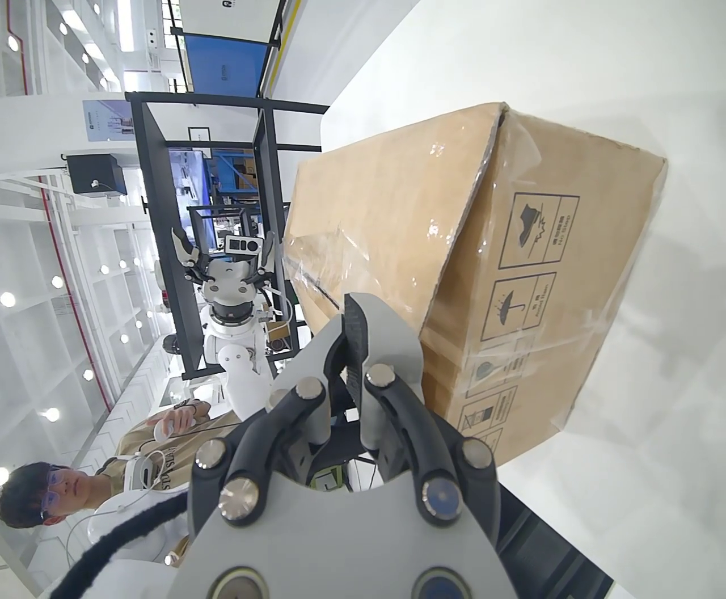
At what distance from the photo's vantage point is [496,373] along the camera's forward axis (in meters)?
0.15

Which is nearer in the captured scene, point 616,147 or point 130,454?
point 616,147

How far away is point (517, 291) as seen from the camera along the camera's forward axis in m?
0.13

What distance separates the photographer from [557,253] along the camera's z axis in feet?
0.44

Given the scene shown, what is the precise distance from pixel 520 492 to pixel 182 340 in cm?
84.9

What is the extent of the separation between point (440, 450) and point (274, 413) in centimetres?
4.4

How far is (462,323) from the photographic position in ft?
0.43

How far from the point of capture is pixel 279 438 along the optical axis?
0.227 ft

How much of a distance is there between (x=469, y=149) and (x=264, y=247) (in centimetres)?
31.9

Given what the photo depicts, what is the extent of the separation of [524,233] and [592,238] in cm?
6.2

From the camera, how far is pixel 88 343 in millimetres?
3761

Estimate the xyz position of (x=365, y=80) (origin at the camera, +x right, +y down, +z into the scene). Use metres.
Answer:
(0.021, -0.389, 0.467)

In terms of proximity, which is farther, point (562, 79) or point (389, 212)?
point (562, 79)

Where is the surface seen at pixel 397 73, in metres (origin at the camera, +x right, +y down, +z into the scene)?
(0.065, -0.333, 0.385)

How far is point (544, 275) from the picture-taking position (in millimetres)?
137

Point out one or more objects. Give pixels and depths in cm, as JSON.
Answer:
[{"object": "box", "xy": [397, 216], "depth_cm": 14.8}]

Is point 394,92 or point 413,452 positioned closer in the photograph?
point 413,452

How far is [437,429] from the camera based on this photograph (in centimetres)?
6.9
